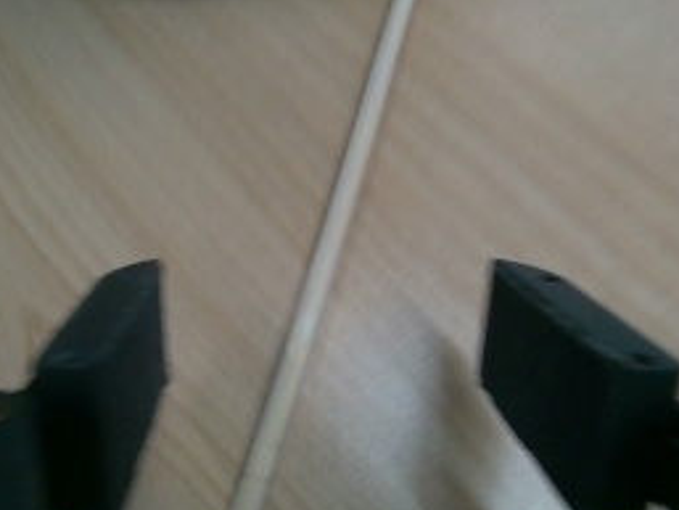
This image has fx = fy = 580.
Query: Does pixel (252, 162) lie farther from the camera than pixel (270, 381)? Write 1 for yes and 0 for no.
Result: 1
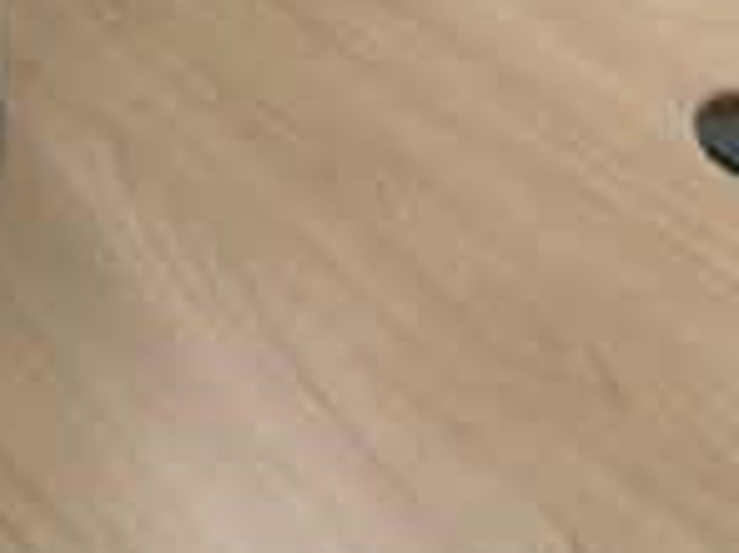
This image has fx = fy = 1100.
Query: Does pixel (379, 12) lie farther from the camera than pixel (289, 409)? Write 1 for yes and 0 for no.
Result: 1
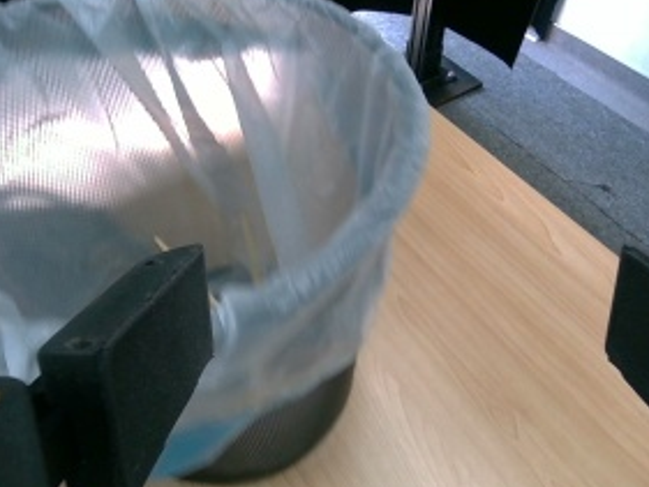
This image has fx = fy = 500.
Query: Does pixel (354, 72) lie farther from the camera than pixel (188, 451)? Write 1 for yes and 0 for no.
Result: 1
